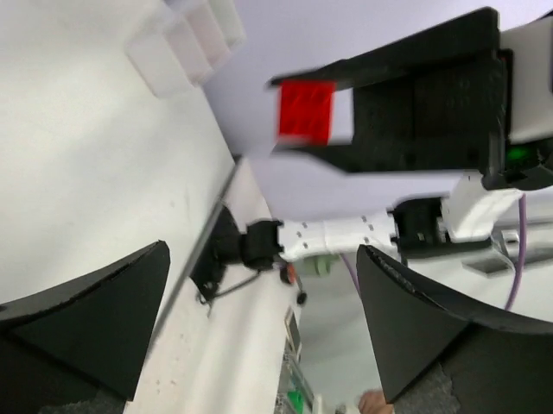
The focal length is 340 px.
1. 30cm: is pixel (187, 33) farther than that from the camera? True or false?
True
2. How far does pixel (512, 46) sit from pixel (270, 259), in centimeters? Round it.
Approximately 47cm
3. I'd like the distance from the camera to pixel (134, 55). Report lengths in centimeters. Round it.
Approximately 50cm
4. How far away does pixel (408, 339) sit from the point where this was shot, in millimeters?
Approximately 94mm
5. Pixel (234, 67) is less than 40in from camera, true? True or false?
True
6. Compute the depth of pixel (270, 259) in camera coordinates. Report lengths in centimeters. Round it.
Approximately 59cm
